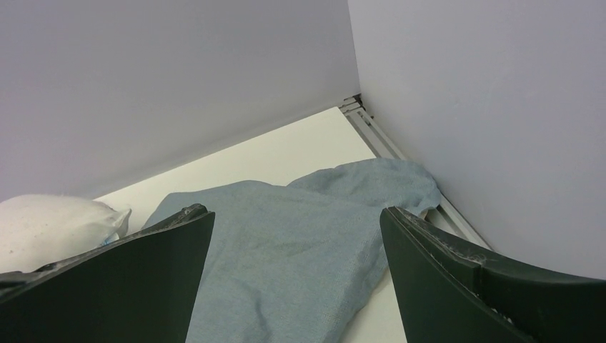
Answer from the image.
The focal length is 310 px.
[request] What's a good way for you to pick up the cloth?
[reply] Pinch an edge or fold and lift gently.
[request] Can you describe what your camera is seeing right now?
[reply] A piece of fabric is spread out on a pale surface bordered by plain grey panels, with a puffy white item at the left and two dark gripper fingers in the foreground.
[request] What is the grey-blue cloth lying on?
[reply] A white, flat surface.
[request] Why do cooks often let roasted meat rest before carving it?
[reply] So it keeps more of its juices.
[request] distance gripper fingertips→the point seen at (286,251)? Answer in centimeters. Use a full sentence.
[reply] Right now, the point seen at (286,251) is 35 cm from the gripper tips.
